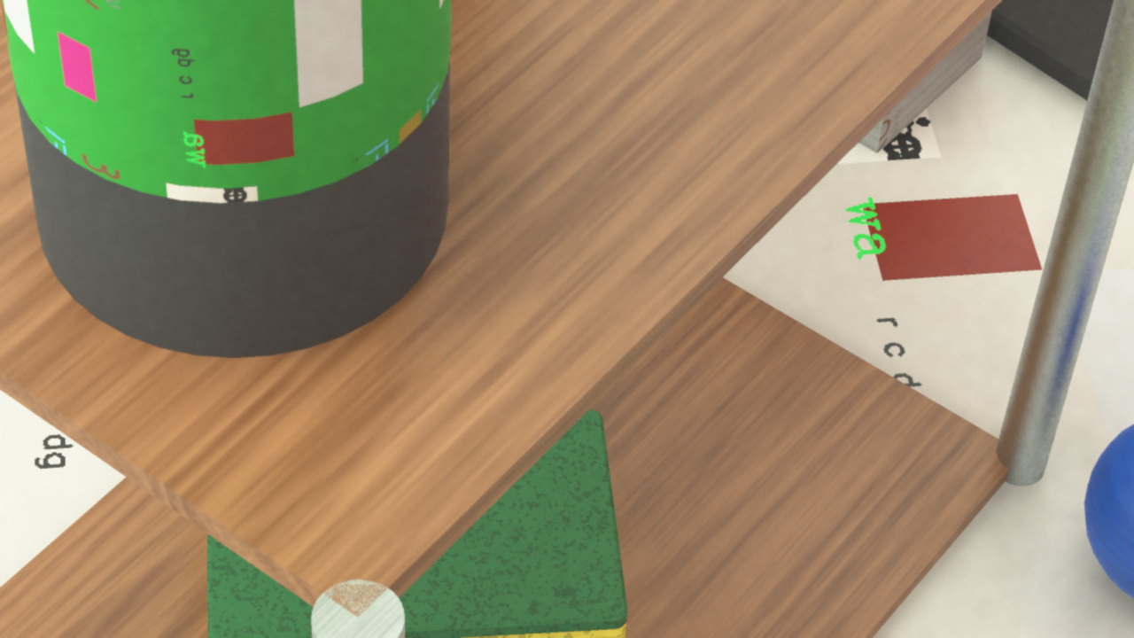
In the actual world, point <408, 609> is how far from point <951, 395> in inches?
7.5 in
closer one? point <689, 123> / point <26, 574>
point <689, 123>
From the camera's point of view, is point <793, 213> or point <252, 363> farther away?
point <793, 213>
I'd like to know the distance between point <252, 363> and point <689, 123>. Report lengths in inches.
4.0 in
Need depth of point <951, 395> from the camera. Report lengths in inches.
31.3 in
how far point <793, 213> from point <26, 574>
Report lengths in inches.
10.5 in
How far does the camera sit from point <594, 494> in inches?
28.5 in
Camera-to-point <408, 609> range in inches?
27.4 in
